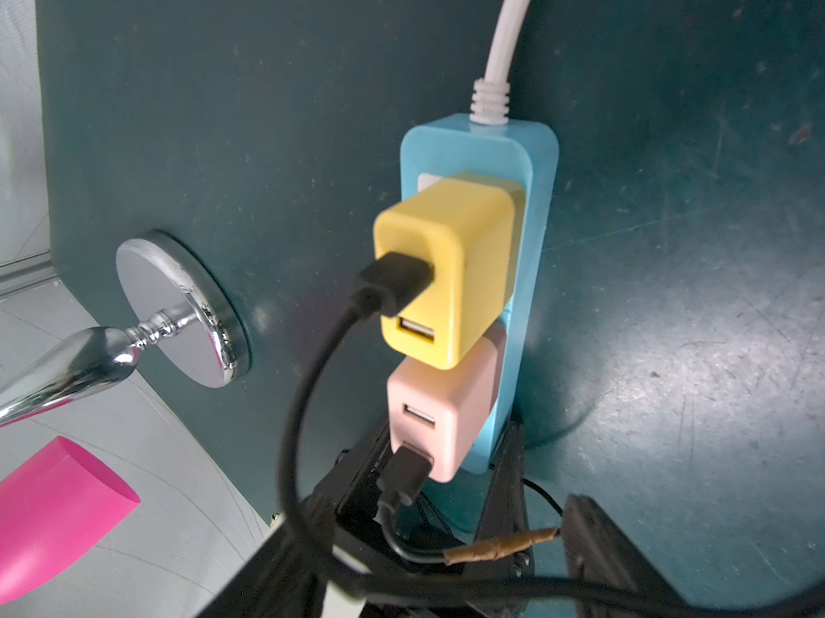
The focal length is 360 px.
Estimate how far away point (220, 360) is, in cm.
30.8
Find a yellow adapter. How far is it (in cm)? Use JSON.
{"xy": [454, 226], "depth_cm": 9.5}
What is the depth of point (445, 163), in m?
0.126
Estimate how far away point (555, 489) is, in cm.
20.9
